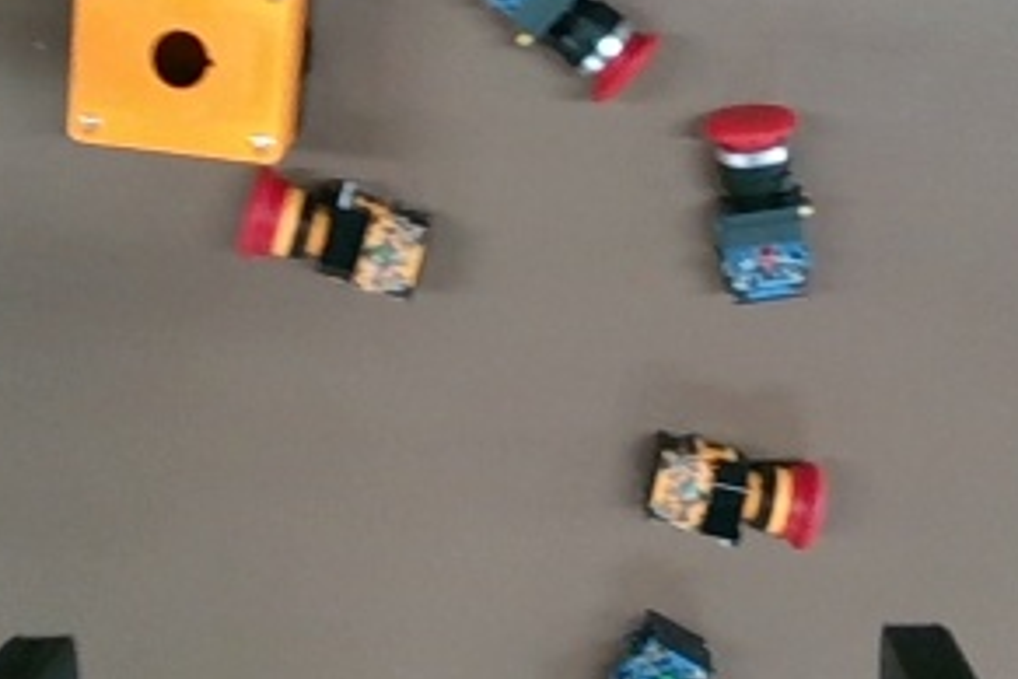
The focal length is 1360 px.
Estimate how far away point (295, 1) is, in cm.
50.3
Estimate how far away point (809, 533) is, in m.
0.590
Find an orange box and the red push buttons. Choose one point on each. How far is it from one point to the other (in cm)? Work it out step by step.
Orange box: pixel (187, 50), depth ≈ 50.4 cm
Red push buttons: pixel (732, 488), depth ≈ 58.6 cm
Gap across the image ≈ 28.1 cm
Depth gap = 58.6 - 50.4 = 8.2 cm
Total distance = √(gap across the image² + depth gap²) = √(28.1² + 8.2²) = 29.3 cm
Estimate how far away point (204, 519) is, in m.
0.604
